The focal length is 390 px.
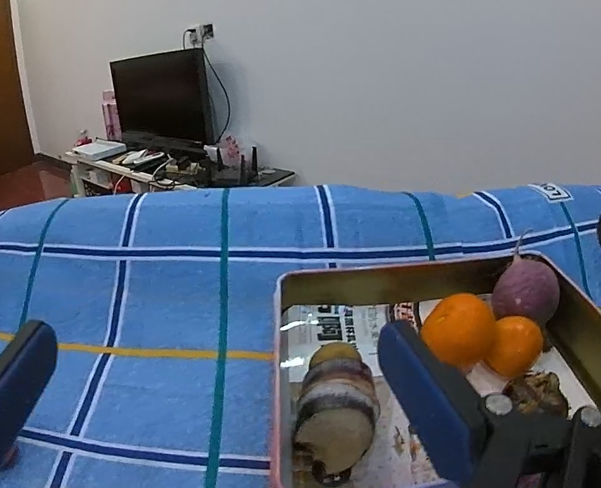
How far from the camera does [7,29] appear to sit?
108.83 inches

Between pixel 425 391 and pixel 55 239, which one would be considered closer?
pixel 425 391

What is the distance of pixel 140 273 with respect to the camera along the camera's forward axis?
10.58 inches

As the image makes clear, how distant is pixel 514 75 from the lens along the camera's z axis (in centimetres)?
96.9

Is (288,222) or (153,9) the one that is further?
(153,9)

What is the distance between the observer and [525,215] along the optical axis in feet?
0.973

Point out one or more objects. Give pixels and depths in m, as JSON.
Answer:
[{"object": "striped brown fruit", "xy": [333, 405], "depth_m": 0.160}, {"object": "blue checked cloth", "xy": [163, 260], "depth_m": 0.275}, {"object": "purple radish", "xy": [526, 291], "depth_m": 0.218}]

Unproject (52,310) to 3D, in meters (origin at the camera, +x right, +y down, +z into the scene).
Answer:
(-0.183, 0.054, 0.244)

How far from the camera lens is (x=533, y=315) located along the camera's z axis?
0.214m

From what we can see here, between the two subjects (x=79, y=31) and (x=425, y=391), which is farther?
(x=79, y=31)

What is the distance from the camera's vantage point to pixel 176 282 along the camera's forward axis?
268 mm

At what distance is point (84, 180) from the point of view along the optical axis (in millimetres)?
2150

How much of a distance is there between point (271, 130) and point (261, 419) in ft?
4.966

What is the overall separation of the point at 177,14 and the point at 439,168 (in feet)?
4.681

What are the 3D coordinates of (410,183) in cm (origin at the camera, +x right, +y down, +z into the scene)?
(39.8, -20.6, 133.5)

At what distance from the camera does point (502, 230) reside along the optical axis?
0.291 metres

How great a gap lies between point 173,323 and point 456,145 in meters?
1.171

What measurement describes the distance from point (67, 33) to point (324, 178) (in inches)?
96.22
